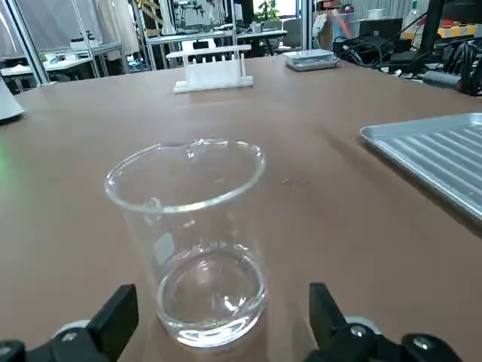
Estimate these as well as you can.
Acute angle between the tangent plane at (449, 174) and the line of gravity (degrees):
89
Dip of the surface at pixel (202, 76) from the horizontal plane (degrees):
73
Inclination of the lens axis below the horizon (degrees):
29
